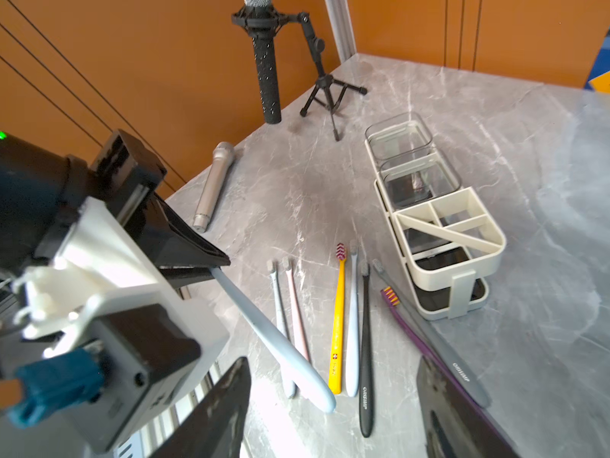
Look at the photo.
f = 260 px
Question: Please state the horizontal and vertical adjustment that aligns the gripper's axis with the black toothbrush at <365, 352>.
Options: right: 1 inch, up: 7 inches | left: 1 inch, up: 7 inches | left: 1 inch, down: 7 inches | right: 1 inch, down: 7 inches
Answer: right: 1 inch, down: 7 inches

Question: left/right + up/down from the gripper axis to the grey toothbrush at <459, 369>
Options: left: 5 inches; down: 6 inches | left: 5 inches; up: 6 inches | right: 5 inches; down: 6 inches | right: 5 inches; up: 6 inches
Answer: right: 5 inches; down: 6 inches

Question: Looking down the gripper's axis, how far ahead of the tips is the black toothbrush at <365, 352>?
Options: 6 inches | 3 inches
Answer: 6 inches

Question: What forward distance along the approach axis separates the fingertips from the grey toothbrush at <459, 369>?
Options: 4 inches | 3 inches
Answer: 4 inches

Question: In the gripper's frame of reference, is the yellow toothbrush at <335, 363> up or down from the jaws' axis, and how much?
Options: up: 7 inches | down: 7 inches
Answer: down: 7 inches

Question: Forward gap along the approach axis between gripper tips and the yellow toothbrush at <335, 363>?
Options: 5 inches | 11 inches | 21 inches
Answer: 5 inches

